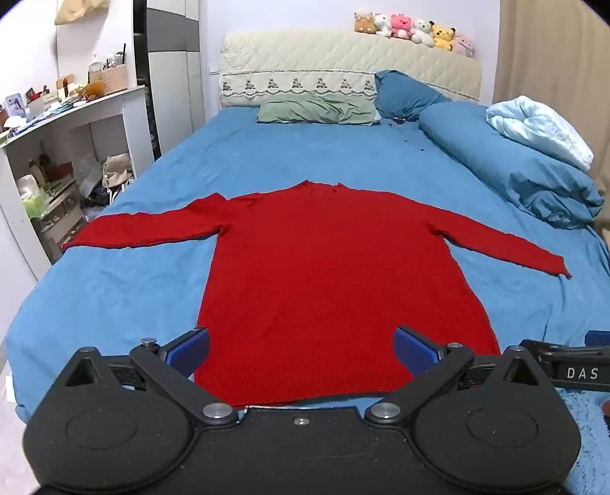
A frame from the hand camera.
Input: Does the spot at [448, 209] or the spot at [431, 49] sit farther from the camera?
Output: the spot at [431, 49]
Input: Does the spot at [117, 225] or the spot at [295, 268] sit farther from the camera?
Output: the spot at [117, 225]
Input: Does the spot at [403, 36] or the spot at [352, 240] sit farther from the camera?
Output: the spot at [403, 36]
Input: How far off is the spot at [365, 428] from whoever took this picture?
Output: 55 millimeters
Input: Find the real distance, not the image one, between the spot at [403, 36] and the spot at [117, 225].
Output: 1964 millimeters
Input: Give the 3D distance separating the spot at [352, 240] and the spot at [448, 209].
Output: 317 millimeters
